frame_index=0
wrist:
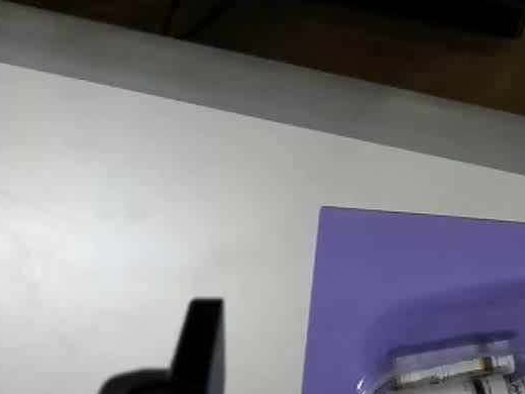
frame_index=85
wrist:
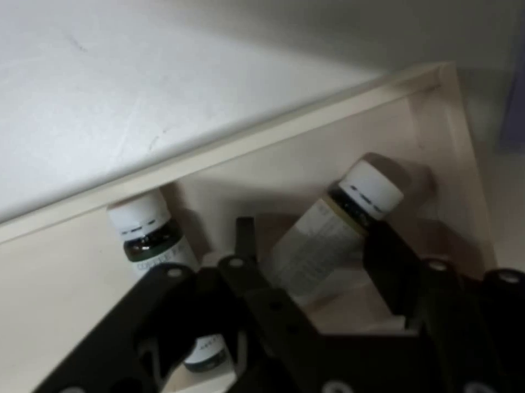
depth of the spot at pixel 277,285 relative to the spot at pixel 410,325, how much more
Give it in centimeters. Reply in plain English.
The additional distance from the camera to the spot at pixel 277,285, beyond the spot at pixel 410,325, is 3.1 cm.

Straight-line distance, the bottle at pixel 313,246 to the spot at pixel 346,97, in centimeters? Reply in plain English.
The distance from the bottle at pixel 313,246 to the spot at pixel 346,97 is 5.6 cm.

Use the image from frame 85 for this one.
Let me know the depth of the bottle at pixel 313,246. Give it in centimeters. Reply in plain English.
From where the picture was taken, the bottle at pixel 313,246 is about 15.4 cm away.

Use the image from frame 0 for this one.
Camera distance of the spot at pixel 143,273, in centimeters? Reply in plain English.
Measured from the camera, the spot at pixel 143,273 is 47.0 cm away.

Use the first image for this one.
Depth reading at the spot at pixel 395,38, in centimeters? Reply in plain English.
Looking through the camera, the spot at pixel 395,38 is about 127.2 cm away.

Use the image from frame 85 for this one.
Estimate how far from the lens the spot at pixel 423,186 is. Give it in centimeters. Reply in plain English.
Looking through the camera, the spot at pixel 423,186 is about 17.4 cm away.

